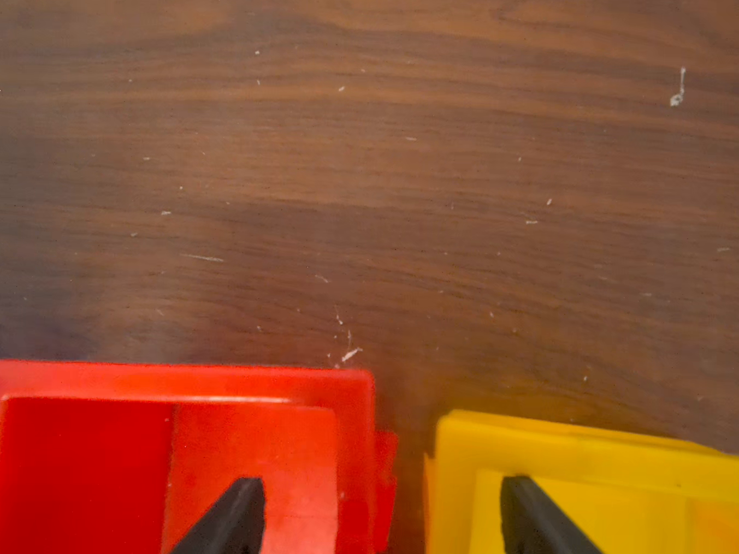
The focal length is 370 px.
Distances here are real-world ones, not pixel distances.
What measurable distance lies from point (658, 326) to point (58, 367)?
9.45 inches

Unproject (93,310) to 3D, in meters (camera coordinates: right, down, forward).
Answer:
(-0.150, 0.017, 0.197)

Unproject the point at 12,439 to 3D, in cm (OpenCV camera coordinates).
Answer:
(-10.8, 4.6, 10.8)

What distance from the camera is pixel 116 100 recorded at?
0.223 m

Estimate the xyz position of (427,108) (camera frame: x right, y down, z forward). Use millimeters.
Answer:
(32, -87, 207)

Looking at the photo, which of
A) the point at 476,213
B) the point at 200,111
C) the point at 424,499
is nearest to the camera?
the point at 424,499

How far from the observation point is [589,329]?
176 mm

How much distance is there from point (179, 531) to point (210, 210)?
0.151 m

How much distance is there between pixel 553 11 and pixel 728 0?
9.3 cm

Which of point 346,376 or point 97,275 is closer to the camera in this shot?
point 346,376

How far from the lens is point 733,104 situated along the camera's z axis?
19.5 cm

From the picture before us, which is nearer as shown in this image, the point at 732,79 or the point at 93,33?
the point at 732,79

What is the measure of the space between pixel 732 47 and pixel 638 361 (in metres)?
0.169

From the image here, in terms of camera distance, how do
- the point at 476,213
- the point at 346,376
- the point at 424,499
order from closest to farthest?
the point at 346,376 < the point at 424,499 < the point at 476,213

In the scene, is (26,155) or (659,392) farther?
(26,155)

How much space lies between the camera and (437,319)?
0.598ft

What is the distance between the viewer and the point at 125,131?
21.8 cm

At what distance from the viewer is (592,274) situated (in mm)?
182

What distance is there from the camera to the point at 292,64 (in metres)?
0.220

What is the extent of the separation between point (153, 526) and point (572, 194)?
0.251 meters

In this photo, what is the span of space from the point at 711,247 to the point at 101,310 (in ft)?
1.028

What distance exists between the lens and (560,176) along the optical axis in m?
0.193

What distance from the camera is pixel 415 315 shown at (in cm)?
18.4
